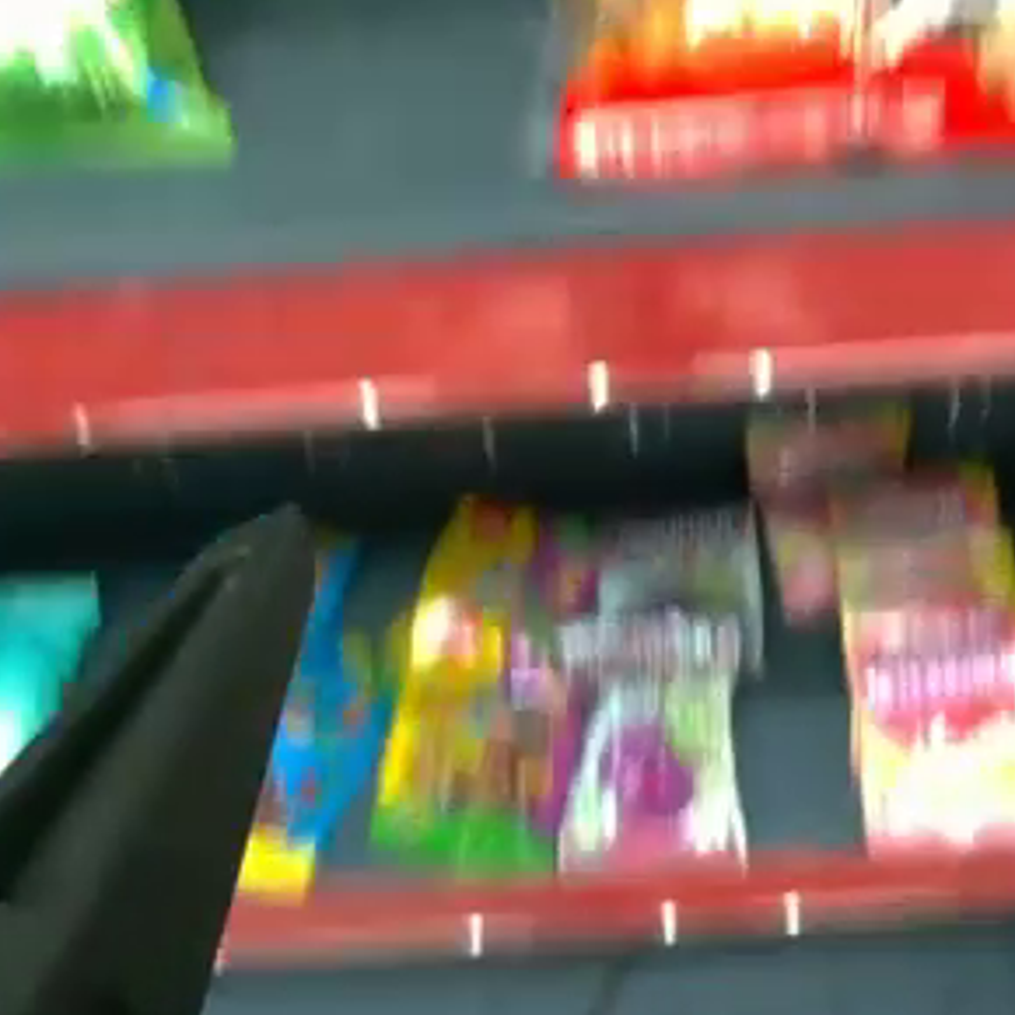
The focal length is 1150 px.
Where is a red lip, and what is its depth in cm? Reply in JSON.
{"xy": [610, 323], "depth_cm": 32.6}
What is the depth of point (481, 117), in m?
0.363
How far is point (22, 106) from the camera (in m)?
0.353
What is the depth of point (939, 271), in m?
0.324
